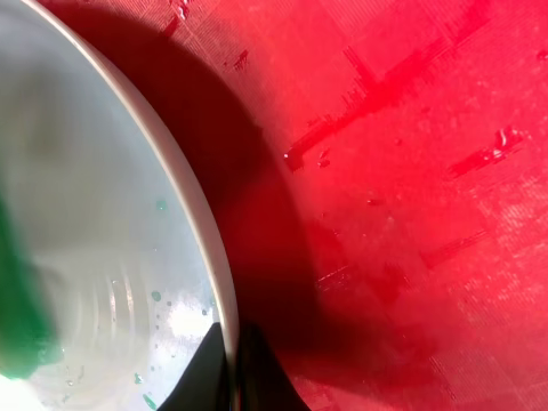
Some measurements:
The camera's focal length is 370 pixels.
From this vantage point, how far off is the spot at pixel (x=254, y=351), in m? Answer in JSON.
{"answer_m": 0.075}

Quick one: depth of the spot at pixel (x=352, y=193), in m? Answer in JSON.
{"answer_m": 0.081}

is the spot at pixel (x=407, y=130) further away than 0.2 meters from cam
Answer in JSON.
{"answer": false}

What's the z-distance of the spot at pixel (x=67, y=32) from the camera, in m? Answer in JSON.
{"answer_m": 0.087}

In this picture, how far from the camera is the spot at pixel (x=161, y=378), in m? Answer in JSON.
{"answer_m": 0.109}

